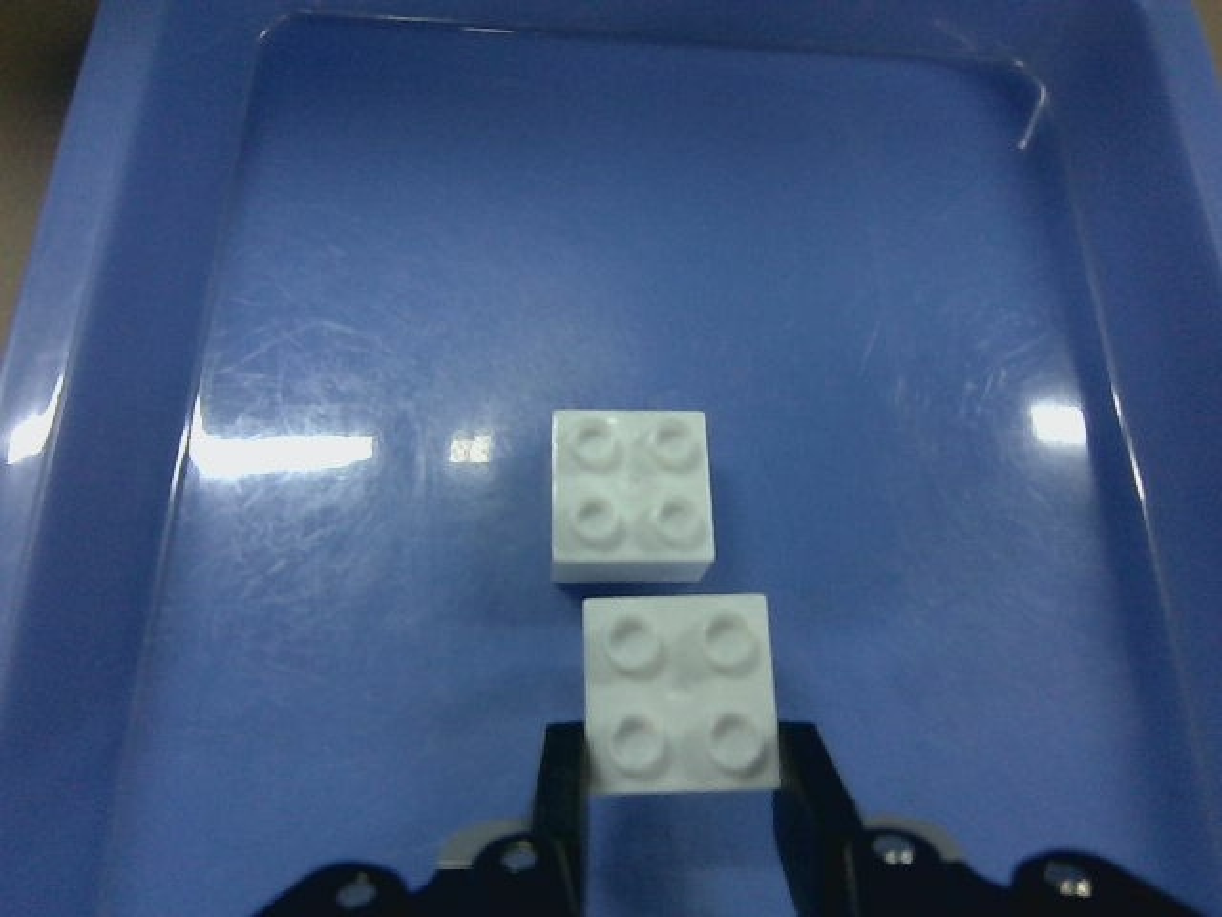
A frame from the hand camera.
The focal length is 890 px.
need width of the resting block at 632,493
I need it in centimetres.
Approx. 3.1 centimetres

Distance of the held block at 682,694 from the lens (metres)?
Approx. 0.146 metres

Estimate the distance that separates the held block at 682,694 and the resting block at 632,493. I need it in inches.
Approx. 1.7 inches

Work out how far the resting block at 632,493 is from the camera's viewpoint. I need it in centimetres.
Approx. 17.6 centimetres

